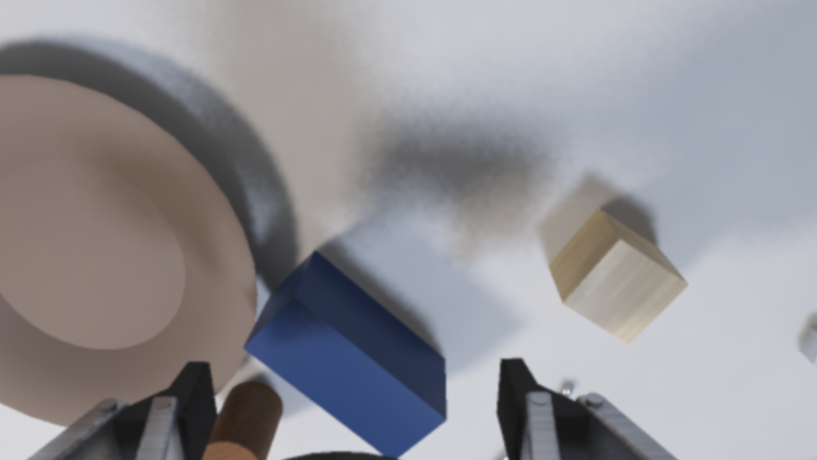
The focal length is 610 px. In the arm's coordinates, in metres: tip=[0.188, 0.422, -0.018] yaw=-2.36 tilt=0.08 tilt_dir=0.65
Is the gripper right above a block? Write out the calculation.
Block: pixel (351, 357)
Spot straight below the gripper: (372, 297)
Gap right in the picture ≈ -0.004 m
Gap up in the picture ≈ -0.002 m
Picture right, in the arm's axes = (cos(yaw), sin(yaw)) = (cos(-2.36), sin(-2.36)) = (-0.710, -0.704)
Picture up, in the arm's axes = (-sin(yaw), cos(yaw)) = (0.704, -0.710)
Move = gap right · picture right + gap up · picture up = -0.004 · (-0.710, -0.704) + (-0.002) · (0.704, -0.710) = (0.001, 0.004) m
Target = tip + move = (0.188, 0.422) + (0.001, 0.004) = (0.189, 0.426) m
Distance to move = √(0.001² + 0.004²) = 0.004 m
Lined up (within 0.02 m)? 0.004 < 0.02, so yes
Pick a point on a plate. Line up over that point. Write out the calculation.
Plate: pixel (64, 248)
Spot straight below the gripper: (372, 297)
Gap right in the picture ≈ -0.122 m
Gap up in the picture ≈ 0.021 m
Picture right, in the arm's axes = (cos(yaw), sin(yaw)) = (cos(-2.36), sin(-2.36)) = (-0.710, -0.704)
Picture up, in the arm's axes = (-sin(yaw), cos(yaw)) = (0.704, -0.710)
Move = gap right · picture right + gap up · picture up = -0.122 · (-0.710, -0.704) + 0.021 · (0.704, -0.710) = (0.101, 0.071) m
Target = tip + move = (0.188, 0.422) + (0.101, 0.071) = (0.289, 0.493) m
Distance to move = √(0.101² + 0.071²) = 0.123 m
Lined up before the move (within 0.02 m)? 0.123 ≥ 0.02, so no
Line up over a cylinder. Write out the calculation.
Cylinder: pixel (242, 434)
Spot straight below the gripper: (372, 297)
Gap right in the picture ≈ -0.049 m
Gap up in the picture ≈ -0.045 m
Picture right, in the arm's axes = (cos(yaw), sin(yaw)) = (cos(-2.36), sin(-2.36)) = (-0.710, -0.704)
Picture up, in the arm's axes = (-sin(yaw), cos(yaw)) = (0.704, -0.710)
Move = gap right · picture right + gap up · picture up = -0.049 · (-0.710, -0.704) + (-0.045) · (0.704, -0.710) = (0.003, 0.066) m
Target = tip + move = (0.188, 0.422) + (0.003, 0.066) = (0.191, 0.488) m
Distance to move = √(0.003² + 0.066²) = 0.066 m
Lined up before the move (within 0.02 m)? 0.066 ≥ 0.02, so no
